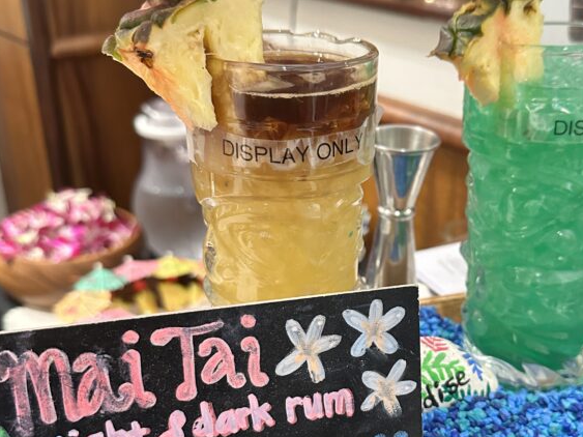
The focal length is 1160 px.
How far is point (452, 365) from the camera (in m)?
0.541
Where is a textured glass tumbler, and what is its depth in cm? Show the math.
Position in the image: (546, 204)
Opposite edges: (520, 385), (571, 26)
Apparent span = √((571 - 520)² + (385 - 26)²) = 363 px
Real span ≈ 17.0 cm
Distance = focal length · real span / apparent span = 1160 · 17.0 / 363 = 54.3 cm
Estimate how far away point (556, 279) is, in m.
0.553
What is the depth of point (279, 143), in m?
0.470
